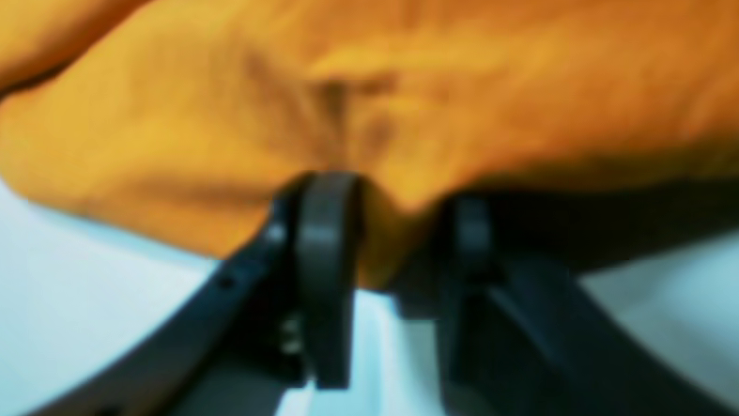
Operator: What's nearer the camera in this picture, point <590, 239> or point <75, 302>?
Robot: point <590, 239>
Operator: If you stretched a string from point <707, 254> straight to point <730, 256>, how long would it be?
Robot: 0.4cm
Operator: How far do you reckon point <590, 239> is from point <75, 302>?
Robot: 19.4cm
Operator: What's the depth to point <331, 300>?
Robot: 8.9cm
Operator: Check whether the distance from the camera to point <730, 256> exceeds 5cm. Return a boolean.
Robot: true
